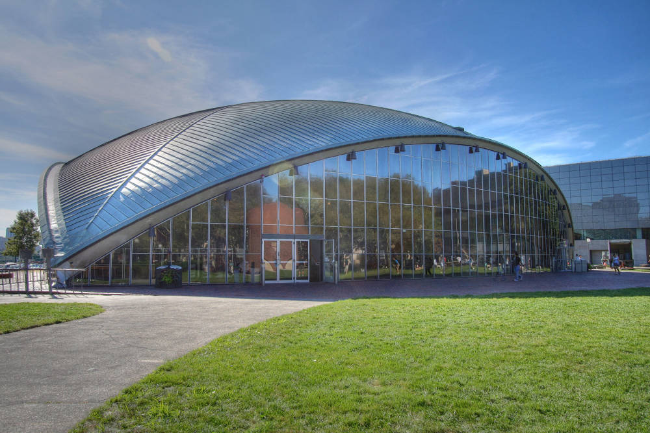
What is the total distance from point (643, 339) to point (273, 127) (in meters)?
22.4

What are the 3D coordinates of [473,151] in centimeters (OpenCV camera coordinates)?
(1172, -510, 3341)

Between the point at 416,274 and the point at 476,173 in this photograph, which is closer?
the point at 416,274

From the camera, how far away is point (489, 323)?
29.1 ft

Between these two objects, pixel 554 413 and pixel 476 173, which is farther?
pixel 476 173

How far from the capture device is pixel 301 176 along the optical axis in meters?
24.4

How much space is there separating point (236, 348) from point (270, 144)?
1845 cm

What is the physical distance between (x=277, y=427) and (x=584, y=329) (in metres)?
6.68

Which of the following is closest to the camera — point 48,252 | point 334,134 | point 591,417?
point 591,417

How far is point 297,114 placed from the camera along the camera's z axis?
29266 mm

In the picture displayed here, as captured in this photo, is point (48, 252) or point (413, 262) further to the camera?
point (413, 262)

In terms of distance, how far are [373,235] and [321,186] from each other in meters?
4.59

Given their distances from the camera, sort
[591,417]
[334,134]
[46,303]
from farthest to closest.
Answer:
[334,134] > [46,303] > [591,417]

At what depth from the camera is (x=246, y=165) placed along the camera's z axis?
73.7 feet

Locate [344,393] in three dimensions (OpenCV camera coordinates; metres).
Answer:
(0.22, 2.02, 4.84)

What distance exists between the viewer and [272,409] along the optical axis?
4.46 metres

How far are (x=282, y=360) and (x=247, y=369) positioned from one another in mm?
595

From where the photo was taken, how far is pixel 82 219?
20391 millimetres

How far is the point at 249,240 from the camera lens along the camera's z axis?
22.8 meters

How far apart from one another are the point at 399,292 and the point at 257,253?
8.56 metres

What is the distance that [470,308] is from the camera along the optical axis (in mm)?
11242

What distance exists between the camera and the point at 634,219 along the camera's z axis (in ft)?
242

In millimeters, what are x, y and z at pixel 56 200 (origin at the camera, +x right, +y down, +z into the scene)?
(-15669, -928, 24688)
